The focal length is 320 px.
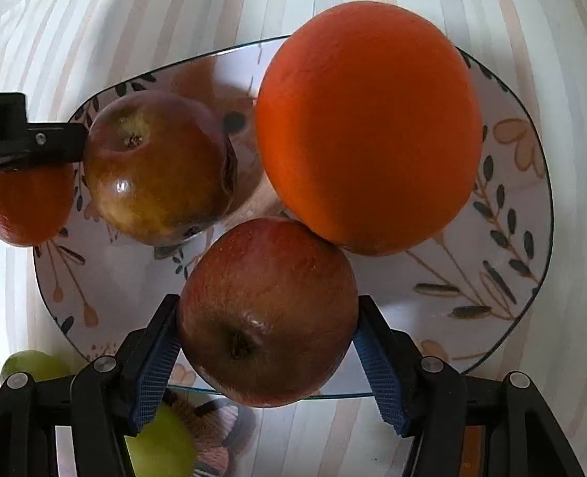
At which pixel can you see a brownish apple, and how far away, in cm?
[158, 166], 9.7 cm

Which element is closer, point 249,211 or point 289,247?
point 289,247

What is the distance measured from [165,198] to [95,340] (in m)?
0.11

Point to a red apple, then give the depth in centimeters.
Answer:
[268, 311], 8.0 centimeters

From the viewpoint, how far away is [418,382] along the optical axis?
0.233 feet

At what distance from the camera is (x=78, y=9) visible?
0.18 metres

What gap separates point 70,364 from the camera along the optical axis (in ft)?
0.58

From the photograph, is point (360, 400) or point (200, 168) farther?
point (360, 400)

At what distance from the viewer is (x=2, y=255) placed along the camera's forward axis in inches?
7.61

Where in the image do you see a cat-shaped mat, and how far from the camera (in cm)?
[213, 431], 15.9 cm

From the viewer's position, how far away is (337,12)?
7.2cm

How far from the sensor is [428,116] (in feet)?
0.23

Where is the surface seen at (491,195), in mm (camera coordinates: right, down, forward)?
(89, -17, 124)

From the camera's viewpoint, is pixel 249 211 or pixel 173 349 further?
pixel 249 211

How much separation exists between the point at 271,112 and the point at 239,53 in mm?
71

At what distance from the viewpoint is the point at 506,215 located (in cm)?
11.9

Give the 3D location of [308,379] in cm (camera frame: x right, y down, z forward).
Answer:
(0.5, 4.1, 8.6)

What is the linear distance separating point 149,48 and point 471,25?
201mm

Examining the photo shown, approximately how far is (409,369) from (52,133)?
0.481 ft

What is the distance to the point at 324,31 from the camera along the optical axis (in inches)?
2.80

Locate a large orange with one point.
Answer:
(367, 124)
